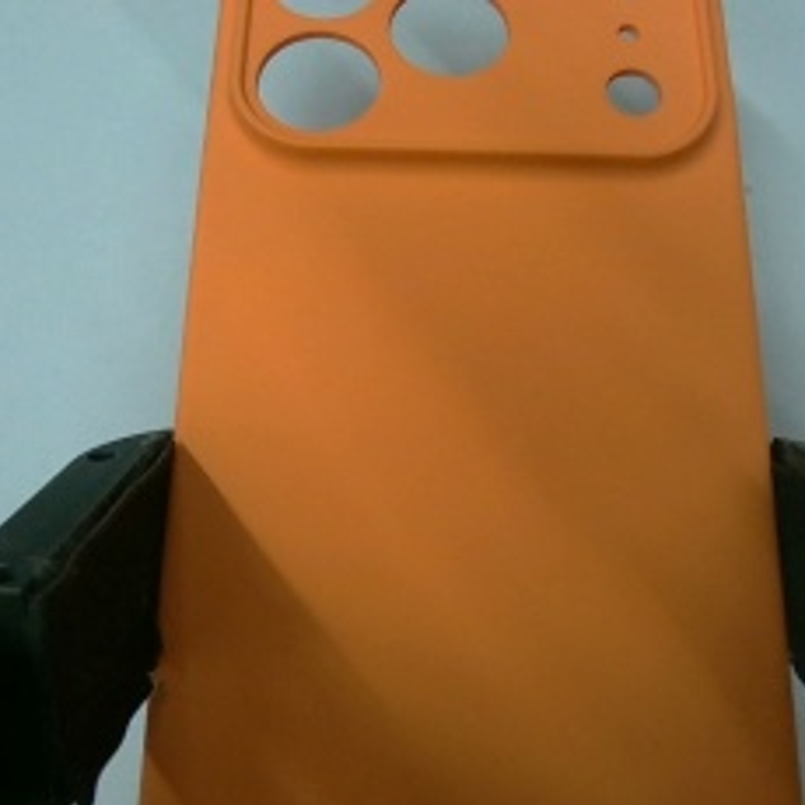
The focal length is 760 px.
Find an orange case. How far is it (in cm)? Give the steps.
Position in the image: (470, 603)
Opposite edges: (180, 419), (764, 419)
Span in the image = 764 - 180 = 584 px
Actual span: about 6.5 cm
Distance from the camera = focal length * actual span / span in the image = 760 * 6.5 / 584 = 8.5 cm
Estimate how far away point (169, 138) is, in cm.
15.1
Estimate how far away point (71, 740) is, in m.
0.06
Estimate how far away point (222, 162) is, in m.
0.09
